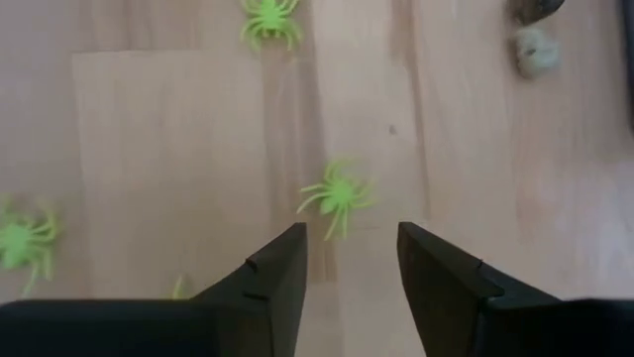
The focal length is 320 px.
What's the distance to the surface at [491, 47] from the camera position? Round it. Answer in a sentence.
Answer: In camera coordinates, the surface at [491, 47] has a depth of 16cm.
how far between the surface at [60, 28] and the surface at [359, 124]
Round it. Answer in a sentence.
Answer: The surface at [60, 28] and the surface at [359, 124] are 12cm apart.
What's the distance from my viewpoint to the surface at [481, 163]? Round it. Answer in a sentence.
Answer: From the lens, the surface at [481, 163] is about 15cm away.
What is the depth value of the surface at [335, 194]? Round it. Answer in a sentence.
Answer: The depth of the surface at [335, 194] is 14cm.
